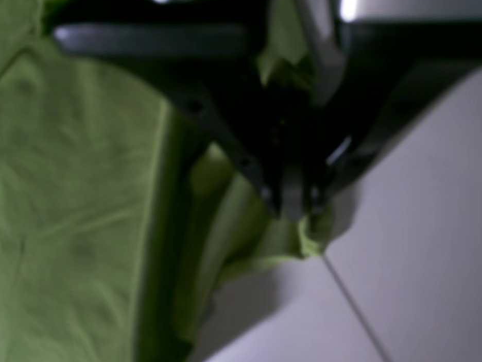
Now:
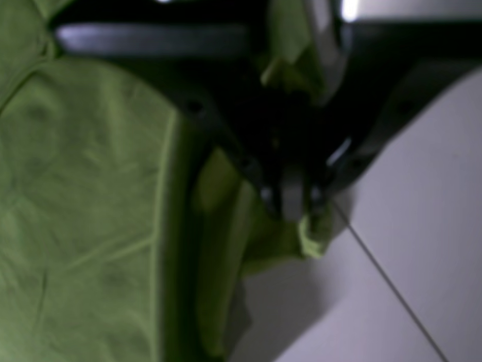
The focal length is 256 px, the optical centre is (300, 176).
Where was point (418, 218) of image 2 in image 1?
[371, 212]
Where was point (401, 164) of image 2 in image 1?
hidden
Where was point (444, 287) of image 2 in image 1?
[389, 279]
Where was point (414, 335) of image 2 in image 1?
[358, 323]
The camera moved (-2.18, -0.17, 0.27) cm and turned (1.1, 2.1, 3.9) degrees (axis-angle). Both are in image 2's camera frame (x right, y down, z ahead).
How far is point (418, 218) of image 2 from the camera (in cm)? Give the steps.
In image 1: (371, 212)
Lens distortion: too large to triangulate
Depth ≈ 11.4 cm
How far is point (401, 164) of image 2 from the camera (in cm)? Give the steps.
In image 1: hidden, so can't triangulate
Depth ≈ 11.6 cm
